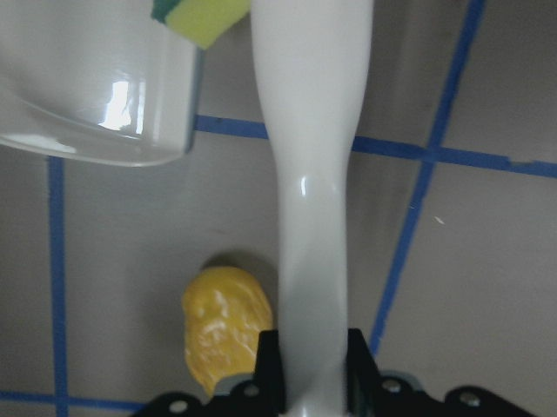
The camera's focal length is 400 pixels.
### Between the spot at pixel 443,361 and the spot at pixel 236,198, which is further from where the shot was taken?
When the spot at pixel 236,198 and the spot at pixel 443,361 are compared by camera distance, the farther is the spot at pixel 443,361.

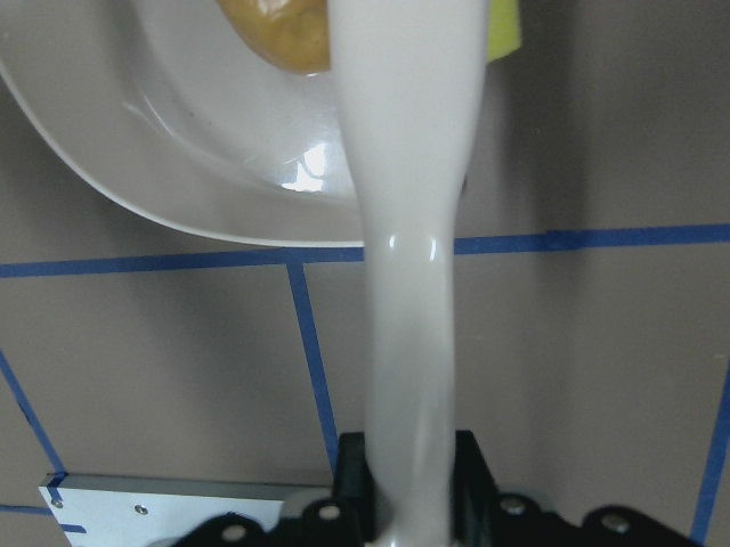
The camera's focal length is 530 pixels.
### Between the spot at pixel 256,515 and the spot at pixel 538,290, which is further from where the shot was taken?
When the spot at pixel 538,290 and the spot at pixel 256,515 are compared by camera distance, the farther is the spot at pixel 256,515.

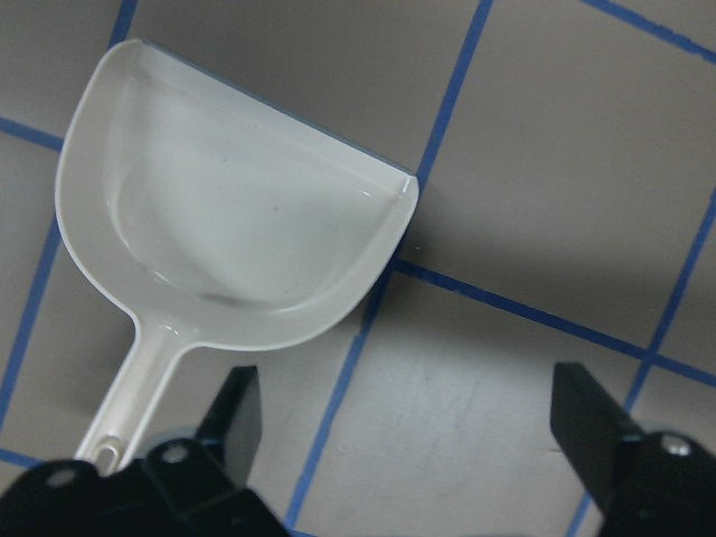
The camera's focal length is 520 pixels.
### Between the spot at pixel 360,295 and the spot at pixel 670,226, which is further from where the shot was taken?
When the spot at pixel 670,226 and the spot at pixel 360,295 are compared by camera distance, the farther is the spot at pixel 670,226.

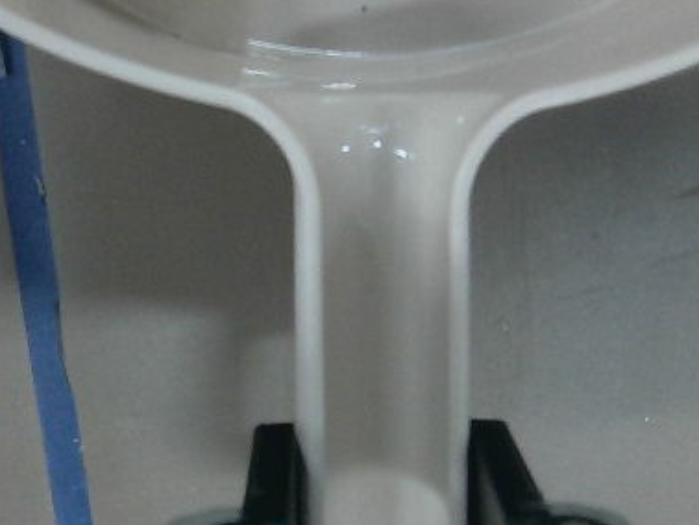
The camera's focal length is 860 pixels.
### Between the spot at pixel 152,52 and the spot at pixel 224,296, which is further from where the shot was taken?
When the spot at pixel 224,296 and the spot at pixel 152,52 are compared by camera distance, the farther is the spot at pixel 224,296.

